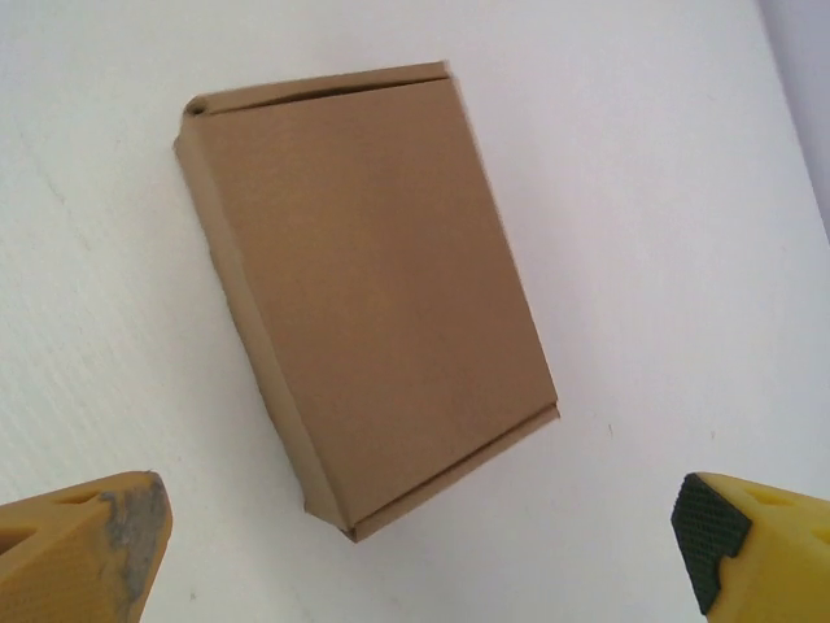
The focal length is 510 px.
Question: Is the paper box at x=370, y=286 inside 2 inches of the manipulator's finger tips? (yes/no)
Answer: no

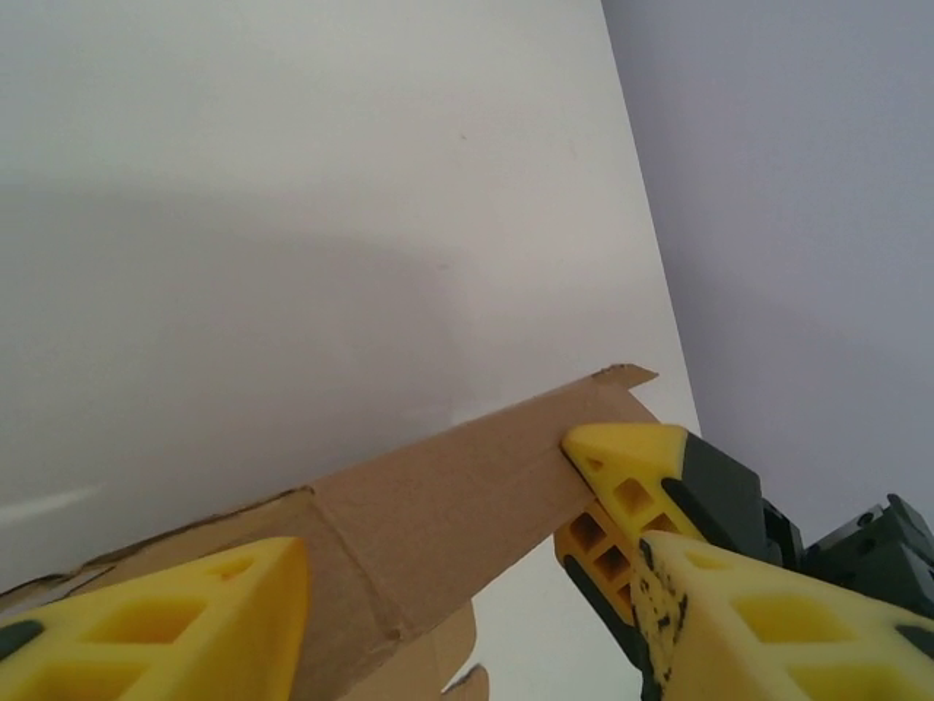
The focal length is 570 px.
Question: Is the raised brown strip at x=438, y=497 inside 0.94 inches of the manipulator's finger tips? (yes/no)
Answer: no

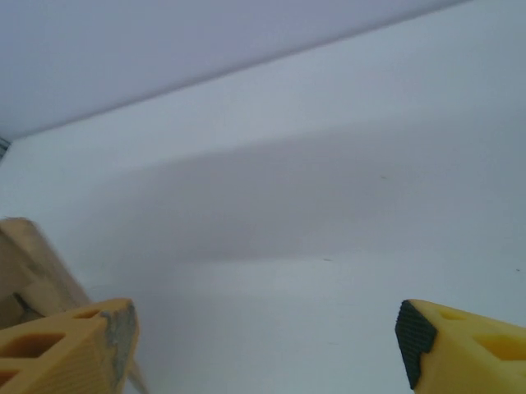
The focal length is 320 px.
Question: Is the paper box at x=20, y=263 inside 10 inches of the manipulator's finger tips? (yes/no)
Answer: yes

